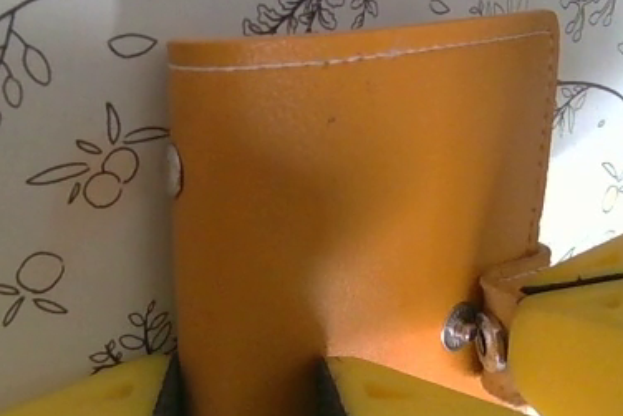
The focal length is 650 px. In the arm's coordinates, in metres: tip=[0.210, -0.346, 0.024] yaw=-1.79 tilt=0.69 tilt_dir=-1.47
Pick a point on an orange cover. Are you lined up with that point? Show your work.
Orange cover: at (357, 232)
Where the gripper would land if lowered straight down: (250, 386)
Offset right in the image ≈ 0.012 m
Offset up in the image ≈ 0.023 m
Image right, in the arm's axes = (cos(yaw), sin(yaw)) = (cos(-1.79), sin(-1.79)) = (-0.217, -0.976)
Image up, in the arm's axes = (-sin(yaw), cos(yaw)) = (0.976, -0.217)
Move = offset right × image right + offset up × image up = 0.012 × (-0.217, -0.976) + 0.023 × (0.976, -0.217) = (0.020, -0.017) m
New position = tip + move = (0.210, -0.346) + (0.020, -0.017) = (0.230, -0.363) m
Length of the move = √(0.020² + (-0.017)²) = 0.026 m
Lined up (within 0.02 m)? 0.026 ≥ 0.02, so no
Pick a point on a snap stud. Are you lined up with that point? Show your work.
Snap stud: at (463, 328)
Where the gripper would land if lowered straight down: (250, 386)
Offset right in the image ≈ 0.038 m
Offset up in the image ≈ 0.000 m
Image right, in the arm's axes = (cos(yaw), sin(yaw)) = (cos(-1.79), sin(-1.79)) = (-0.217, -0.976)
Image up, in the arm's axes = (-sin(yaw), cos(yaw)) = (0.976, -0.217)
Move = offset right × image right + offset up × image up = 0.038 × (-0.217, -0.976) + 0.000 × (0.976, -0.217) = (-0.008, -0.037) m
New position = tip + move = (0.210, -0.346) + (-0.008, -0.037) = (0.202, -0.383) m
Length of the move = √((-0.008)² + (-0.037)²) = 0.038 m
Lined up (within 0.02 m)? 0.038 ≥ 0.02, so no
